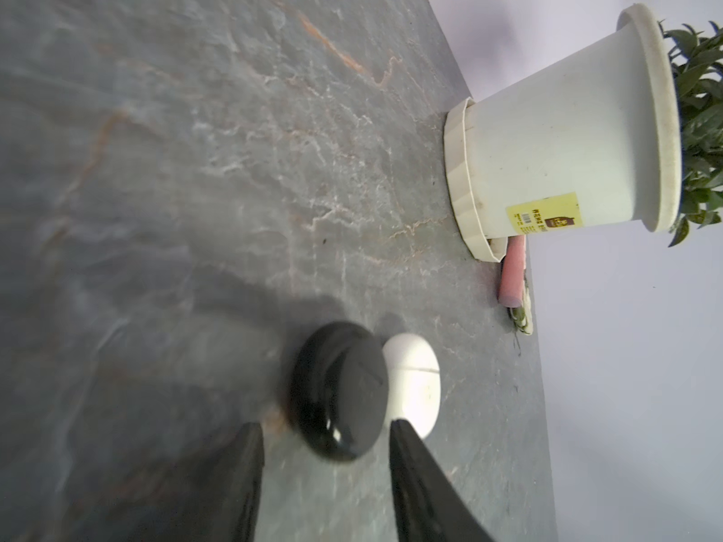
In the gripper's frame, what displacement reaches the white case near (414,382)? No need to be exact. It's 5 centimetres right, 3 centimetres down and 5 centimetres forward in the gripper's frame.
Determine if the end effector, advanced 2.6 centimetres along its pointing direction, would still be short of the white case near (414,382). Yes.
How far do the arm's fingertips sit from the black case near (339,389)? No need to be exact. It's 2 centimetres.
